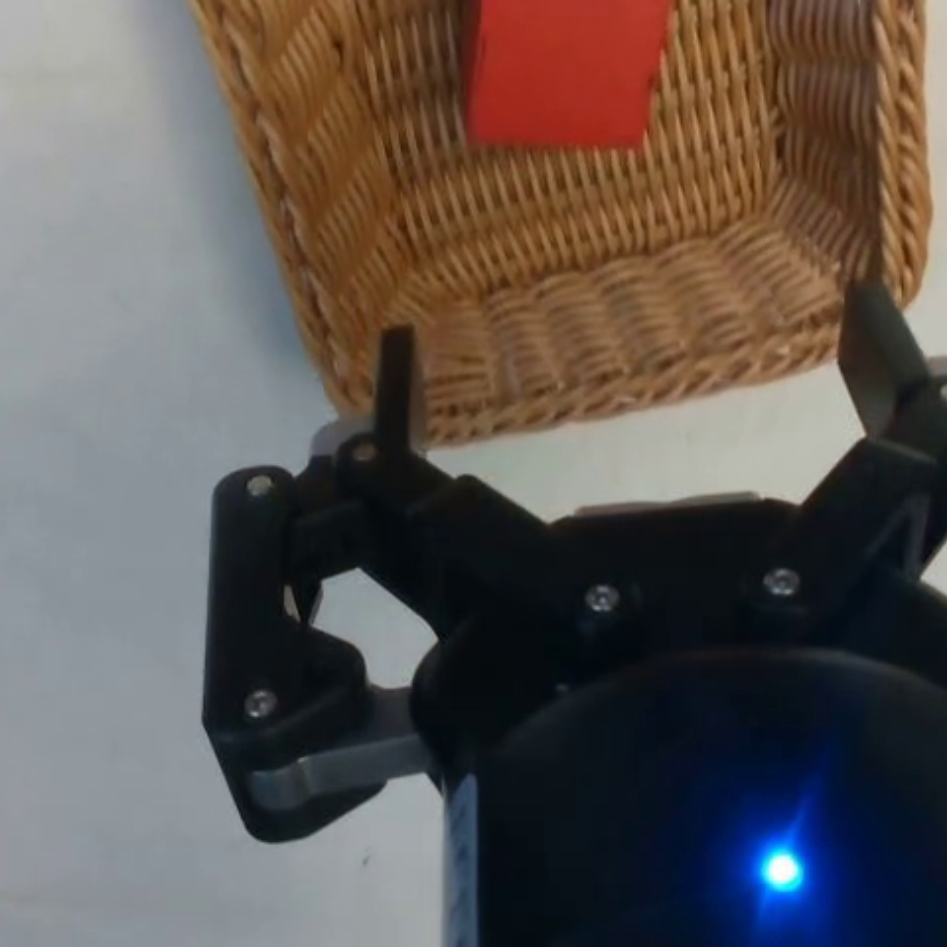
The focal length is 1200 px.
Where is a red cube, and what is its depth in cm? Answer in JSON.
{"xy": [563, 70], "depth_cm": 31.9}
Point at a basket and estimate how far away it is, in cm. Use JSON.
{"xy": [571, 285], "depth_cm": 41.7}
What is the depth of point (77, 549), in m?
0.502
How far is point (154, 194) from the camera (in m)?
0.407
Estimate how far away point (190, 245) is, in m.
0.419
